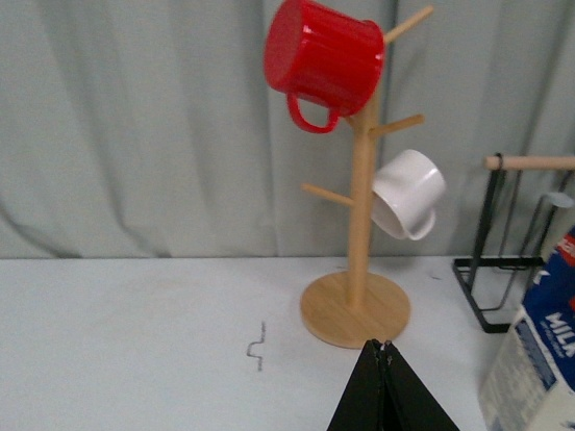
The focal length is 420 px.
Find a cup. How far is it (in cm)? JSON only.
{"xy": [408, 186], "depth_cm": 40.1}
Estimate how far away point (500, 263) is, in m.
0.552
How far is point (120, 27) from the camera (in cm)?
36.9
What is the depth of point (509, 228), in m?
0.515
